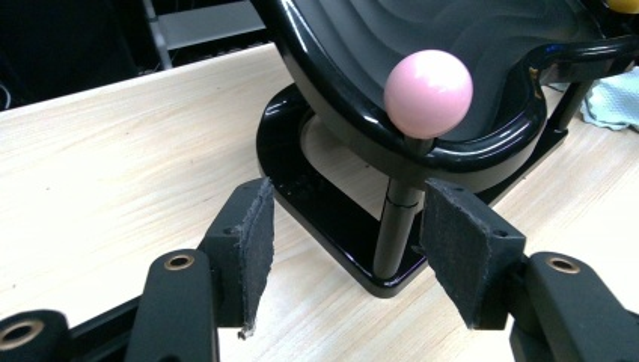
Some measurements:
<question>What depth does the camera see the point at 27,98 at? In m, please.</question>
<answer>1.329m or so.</answer>
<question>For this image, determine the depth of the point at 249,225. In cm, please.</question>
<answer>The point at 249,225 sits about 7.7cm away.</answer>
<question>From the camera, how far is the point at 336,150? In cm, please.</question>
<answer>Somewhere near 30.9cm.</answer>
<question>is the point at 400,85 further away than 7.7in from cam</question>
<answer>No.</answer>
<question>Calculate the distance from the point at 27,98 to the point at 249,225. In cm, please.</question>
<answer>175.3cm or so.</answer>
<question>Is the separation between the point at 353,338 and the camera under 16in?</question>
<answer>Yes.</answer>
